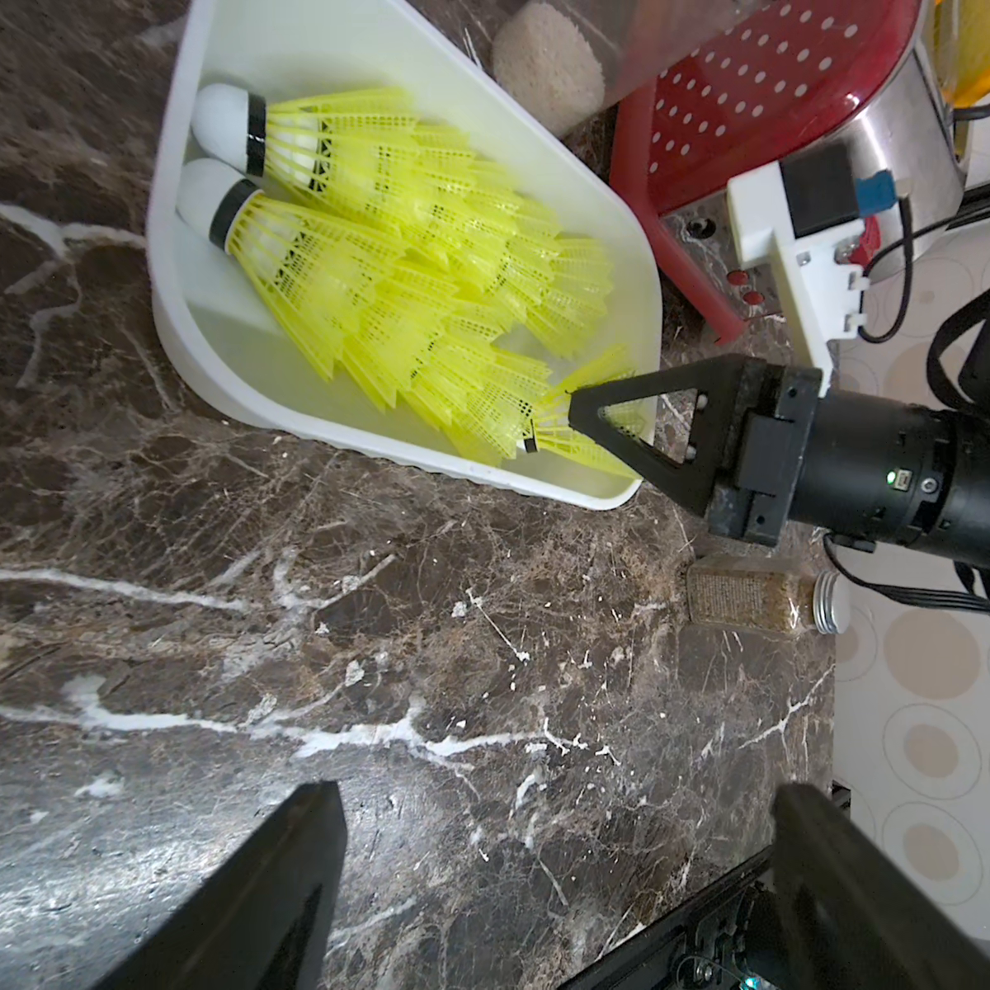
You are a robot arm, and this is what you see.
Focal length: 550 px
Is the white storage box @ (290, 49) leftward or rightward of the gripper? left
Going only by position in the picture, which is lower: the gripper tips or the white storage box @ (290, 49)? the gripper tips
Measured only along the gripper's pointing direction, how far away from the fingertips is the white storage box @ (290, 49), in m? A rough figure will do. ~0.20 meters
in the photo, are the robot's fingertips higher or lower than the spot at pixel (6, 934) higher
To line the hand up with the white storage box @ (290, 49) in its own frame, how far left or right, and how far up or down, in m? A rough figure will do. left by 0.10 meters, up by 0.13 meters
